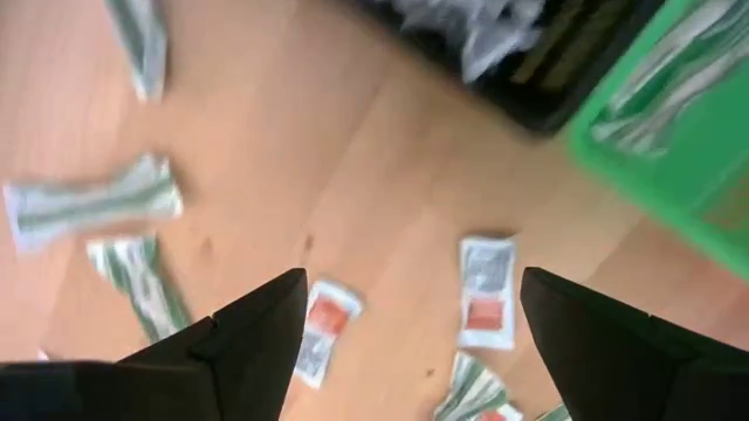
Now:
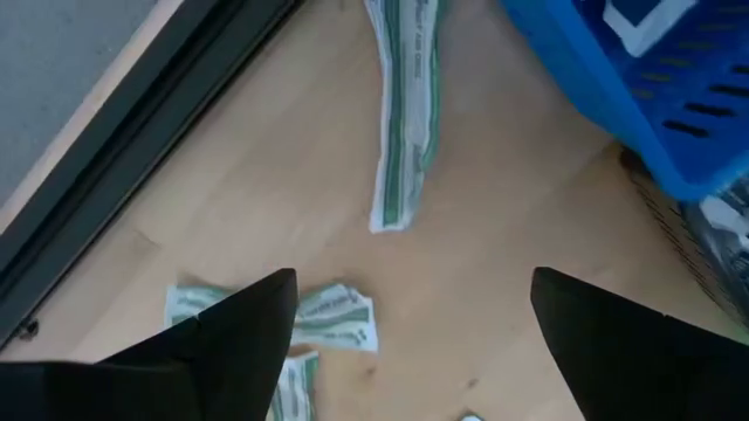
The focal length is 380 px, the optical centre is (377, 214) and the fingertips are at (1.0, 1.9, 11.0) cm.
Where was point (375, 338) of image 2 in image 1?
[180, 202]
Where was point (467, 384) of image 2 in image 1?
[304, 244]
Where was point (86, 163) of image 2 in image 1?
out of view
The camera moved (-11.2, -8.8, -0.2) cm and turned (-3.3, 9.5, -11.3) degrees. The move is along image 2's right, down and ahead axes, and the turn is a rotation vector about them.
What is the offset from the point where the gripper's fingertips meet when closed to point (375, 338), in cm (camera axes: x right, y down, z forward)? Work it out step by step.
Match in image 1: (180, 202)
Lens distortion: small
With the camera's turn undone = (180, 202) rotated by (3.3, -9.5, 11.3) degrees = (100, 128)
Shift in x = 100 - 375 = -275 px
Pixels from centre = 100 - 377 = -277 px
Depth = (focal length * move right - pixels from centre * move ahead) / shift = (380 * (-11.2) - (-277) * (-0.2)) / (-275) = (-4256 - 55.4) / (-275) = -4311.4 / (-275) = 15.7 cm
Right of the camera = (x - centre x) * depth / focal length = (375 - 377) * 15.7 / 380 = -0.1 cm
Down from the camera = (y - centre y) * depth / focal length = (338 - 214) * 15.7 / 380 = 5.1 cm
Offset = (right, down, depth) - fingertips = (-0.1, 5.1, 15.7) - (1.0, 1.9, 11.0) = (-1.1, 3.2, 4.7) cm
Between the fingers? no
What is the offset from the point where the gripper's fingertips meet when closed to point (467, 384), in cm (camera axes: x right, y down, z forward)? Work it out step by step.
Match in image 1: (304, 244)
Lens distortion: small
With the camera's turn undone = (304, 244) rotated by (3.3, -9.5, 11.3) degrees = (234, 201)
Shift in x = 234 - 467 = -233 px
Pixels from centre = 234 - 377 = -143 px
Depth = (focal length * move right - pixels from centre * move ahead) / shift = (380 * (-11.2) - (-143) * (-0.2)) / (-233) = (-4256 - 28.6) / (-233) = -4284.6 / (-233) = 18.4 cm
Right of the camera = (x - centre x) * depth / focal length = (467 - 377) * 18.4 / 380 = 4.4 cm
Down from the camera = (y - centre y) * depth / focal length = (384 - 214) * 18.4 / 380 = 8.2 cm
Offset = (right, down, depth) - fingertips = (4.4, 8.2, 18.4) - (1.0, 1.9, 11.0) = (3.4, 6.3, 7.4) cm
Between the fingers? no
